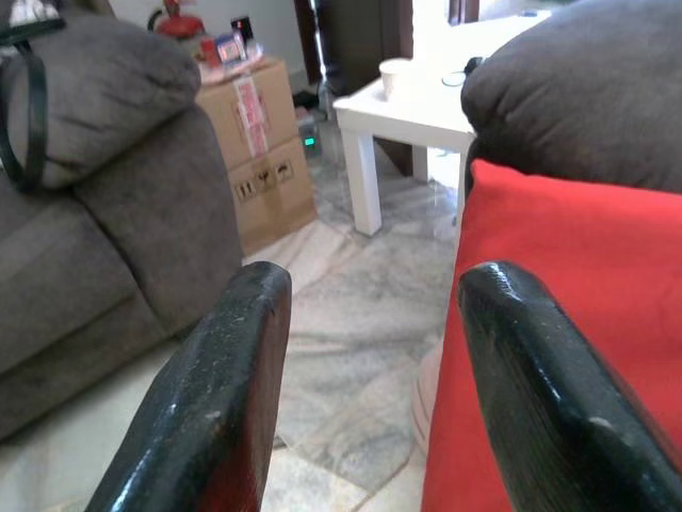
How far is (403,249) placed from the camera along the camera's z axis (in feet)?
3.410

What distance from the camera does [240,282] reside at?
0.088 meters

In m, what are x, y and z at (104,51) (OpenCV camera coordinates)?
(-0.324, -0.276, 0.572)

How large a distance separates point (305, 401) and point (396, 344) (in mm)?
207

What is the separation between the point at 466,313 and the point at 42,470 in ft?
3.091

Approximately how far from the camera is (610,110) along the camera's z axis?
0.339 meters

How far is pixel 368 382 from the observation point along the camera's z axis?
2.603ft

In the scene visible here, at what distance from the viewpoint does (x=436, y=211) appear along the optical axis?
112.7 centimetres

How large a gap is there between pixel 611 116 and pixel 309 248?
80.7 cm

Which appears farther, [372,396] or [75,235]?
[372,396]

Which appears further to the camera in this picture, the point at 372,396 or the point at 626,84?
the point at 372,396

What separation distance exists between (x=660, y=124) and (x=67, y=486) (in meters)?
0.962

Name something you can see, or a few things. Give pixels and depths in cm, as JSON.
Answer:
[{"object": "pillow", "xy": [575, 244], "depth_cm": 30.0}]

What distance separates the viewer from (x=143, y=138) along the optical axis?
628 millimetres

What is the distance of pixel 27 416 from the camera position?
0.738 m

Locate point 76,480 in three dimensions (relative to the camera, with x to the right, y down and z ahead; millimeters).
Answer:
(-467, 386, 739)

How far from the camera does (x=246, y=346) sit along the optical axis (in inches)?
2.55

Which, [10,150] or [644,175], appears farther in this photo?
[10,150]
